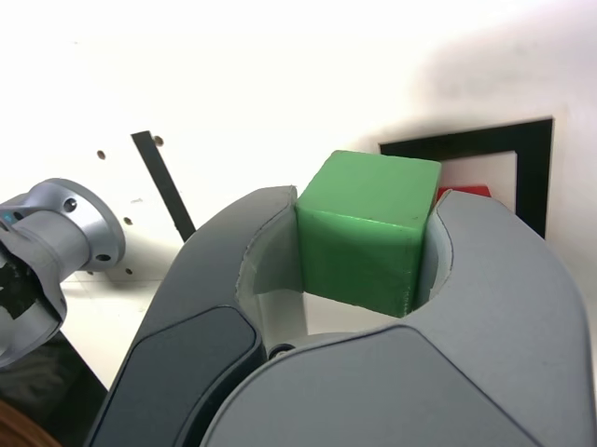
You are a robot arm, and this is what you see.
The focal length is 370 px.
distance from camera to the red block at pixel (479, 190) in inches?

9.1

